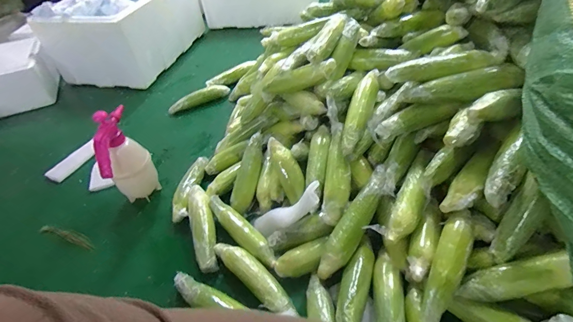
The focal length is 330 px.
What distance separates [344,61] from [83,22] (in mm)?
1073

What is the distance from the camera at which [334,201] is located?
2.382 ft

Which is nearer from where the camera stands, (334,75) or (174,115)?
(334,75)

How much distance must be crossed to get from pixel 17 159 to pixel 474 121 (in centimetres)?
146.7

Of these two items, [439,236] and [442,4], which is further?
[442,4]

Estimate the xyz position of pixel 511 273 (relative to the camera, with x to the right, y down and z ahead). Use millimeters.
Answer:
(373, 187, 553)

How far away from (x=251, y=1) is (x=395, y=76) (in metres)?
1.27

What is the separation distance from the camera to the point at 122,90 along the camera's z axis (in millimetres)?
1464

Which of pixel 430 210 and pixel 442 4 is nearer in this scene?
pixel 430 210

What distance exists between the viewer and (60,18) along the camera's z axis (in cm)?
130.0

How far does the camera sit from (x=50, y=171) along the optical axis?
1064 millimetres

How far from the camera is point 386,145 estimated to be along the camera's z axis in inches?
30.97

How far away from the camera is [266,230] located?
788 mm

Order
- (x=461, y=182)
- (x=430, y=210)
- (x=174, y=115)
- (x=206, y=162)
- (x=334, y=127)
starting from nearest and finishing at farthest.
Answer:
(x=461, y=182), (x=430, y=210), (x=334, y=127), (x=206, y=162), (x=174, y=115)

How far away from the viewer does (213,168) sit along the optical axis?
972mm

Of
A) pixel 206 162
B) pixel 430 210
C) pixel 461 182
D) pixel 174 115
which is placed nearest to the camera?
pixel 461 182

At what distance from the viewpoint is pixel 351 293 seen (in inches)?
24.65

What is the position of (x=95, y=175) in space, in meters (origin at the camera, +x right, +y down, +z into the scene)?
(-0.582, 0.043, 1.015)

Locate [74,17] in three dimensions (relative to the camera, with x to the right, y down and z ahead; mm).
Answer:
(-802, -544, 1263)

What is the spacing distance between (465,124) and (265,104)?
524 millimetres

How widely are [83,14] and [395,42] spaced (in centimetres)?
115.1

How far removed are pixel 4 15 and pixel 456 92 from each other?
202.4cm

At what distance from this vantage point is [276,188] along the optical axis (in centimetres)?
81.9
